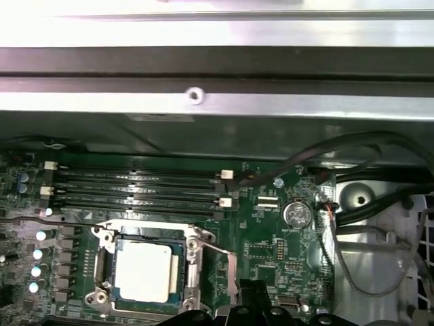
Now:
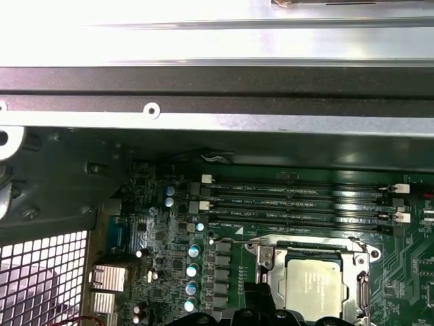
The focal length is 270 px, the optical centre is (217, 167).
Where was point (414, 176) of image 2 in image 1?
[253, 164]
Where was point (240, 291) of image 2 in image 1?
[85, 273]
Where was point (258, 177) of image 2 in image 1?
[108, 165]
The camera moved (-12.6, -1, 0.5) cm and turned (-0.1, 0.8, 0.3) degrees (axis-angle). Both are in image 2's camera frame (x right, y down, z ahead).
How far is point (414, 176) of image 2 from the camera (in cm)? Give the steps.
In image 1: (253, 164)
Lens distortion: small
Without the rotation = (253, 164) rotated by (0.1, -0.8, -0.3) degrees = (249, 163)
Shift in x = 249 - 414 = -165 px
Pixels from centre = 249 - 217 = 32 px
Depth = (focal length * move right - pixels from centre * move ahead) / shift = (270 * (-12.6) - 32 * 0.5) / (-165) = (-3402 - 16) / (-165) = -3418 / (-165) = 20.7 cm
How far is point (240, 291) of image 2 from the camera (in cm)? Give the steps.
In image 1: (85, 273)
Lens distortion: small
Without the rotation = (85, 273) rotated by (0.1, -0.8, -0.3) degrees = (81, 274)
Shift in x = 81 - 240 = -159 px
Pixels from centre = 81 - 217 = -136 px
Depth = (focal length * move right - pixels from centre * move ahead) / shift = (270 * (-12.6) - (-136) * 0.5) / (-159) = (-3402 - (-68)) / (-159) = -3334 / (-159) = 21.0 cm
